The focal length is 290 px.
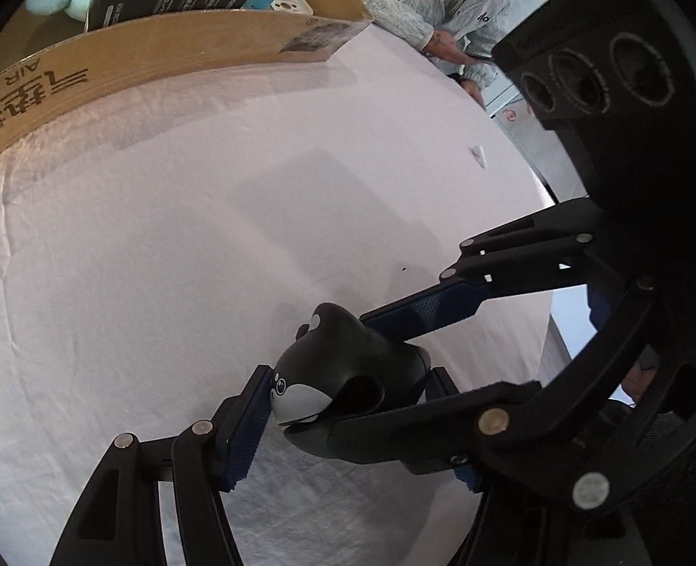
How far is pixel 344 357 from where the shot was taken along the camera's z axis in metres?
0.09

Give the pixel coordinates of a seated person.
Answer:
(443,7)

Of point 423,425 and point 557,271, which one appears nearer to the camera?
point 423,425

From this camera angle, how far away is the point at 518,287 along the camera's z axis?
100 millimetres

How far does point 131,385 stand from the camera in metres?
0.09

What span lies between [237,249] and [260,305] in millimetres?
31

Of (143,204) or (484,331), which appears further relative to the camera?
(484,331)

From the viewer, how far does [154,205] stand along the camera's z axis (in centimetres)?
12.3

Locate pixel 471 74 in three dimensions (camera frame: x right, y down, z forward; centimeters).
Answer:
(39.7, -67.7, 68.8)

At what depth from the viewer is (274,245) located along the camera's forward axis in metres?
0.15

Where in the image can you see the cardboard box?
[130,68]

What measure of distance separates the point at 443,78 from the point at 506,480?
0.66m

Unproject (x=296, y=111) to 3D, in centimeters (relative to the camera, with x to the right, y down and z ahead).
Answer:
(-4.1, -13.8, 20.1)

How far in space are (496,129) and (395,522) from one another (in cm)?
67.6

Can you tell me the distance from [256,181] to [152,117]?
9.4 cm

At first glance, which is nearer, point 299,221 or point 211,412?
point 211,412

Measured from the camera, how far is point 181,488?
1.71 inches

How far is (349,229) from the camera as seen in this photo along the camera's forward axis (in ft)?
0.59

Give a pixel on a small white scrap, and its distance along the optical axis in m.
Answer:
(478, 156), 0.350 m

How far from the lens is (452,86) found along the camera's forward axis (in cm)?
47.1
